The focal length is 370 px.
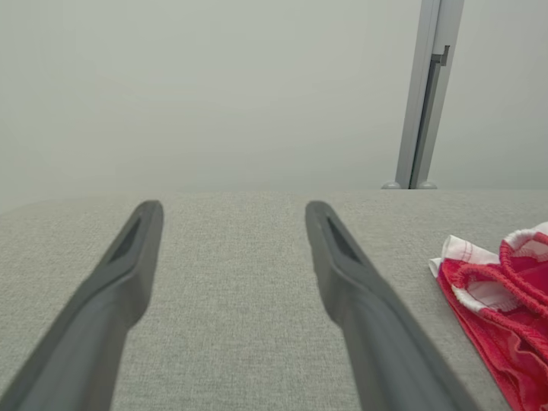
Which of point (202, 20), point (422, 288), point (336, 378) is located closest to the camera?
point (336, 378)

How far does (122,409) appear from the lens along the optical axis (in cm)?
21.1

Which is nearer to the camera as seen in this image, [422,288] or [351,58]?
[422,288]

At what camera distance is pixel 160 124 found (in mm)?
706

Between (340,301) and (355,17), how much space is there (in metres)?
0.640

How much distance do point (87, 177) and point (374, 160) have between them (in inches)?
23.44

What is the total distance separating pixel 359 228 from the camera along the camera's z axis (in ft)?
1.229

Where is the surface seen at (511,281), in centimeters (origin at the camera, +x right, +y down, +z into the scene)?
(14.5, 4.6, 23.7)

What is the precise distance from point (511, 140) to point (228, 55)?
0.550 meters

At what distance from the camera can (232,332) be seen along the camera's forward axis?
25.9cm

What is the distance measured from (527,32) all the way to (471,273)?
0.580 meters

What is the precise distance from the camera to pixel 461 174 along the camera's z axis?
75.4 cm

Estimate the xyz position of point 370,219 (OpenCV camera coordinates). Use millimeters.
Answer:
(100, 14, 393)

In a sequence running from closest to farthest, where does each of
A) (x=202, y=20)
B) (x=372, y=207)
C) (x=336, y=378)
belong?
(x=336, y=378), (x=372, y=207), (x=202, y=20)

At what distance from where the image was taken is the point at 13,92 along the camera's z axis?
2.218 ft

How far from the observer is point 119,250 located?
3.27 inches

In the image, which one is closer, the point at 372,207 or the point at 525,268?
the point at 525,268

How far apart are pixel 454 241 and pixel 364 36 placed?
468 mm

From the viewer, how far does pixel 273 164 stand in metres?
0.743

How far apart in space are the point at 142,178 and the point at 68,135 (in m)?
0.171

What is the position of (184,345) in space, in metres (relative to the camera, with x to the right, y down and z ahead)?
(-0.059, 0.094, 0.249)

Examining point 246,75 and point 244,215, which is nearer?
point 244,215

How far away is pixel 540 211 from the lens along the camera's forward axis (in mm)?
406
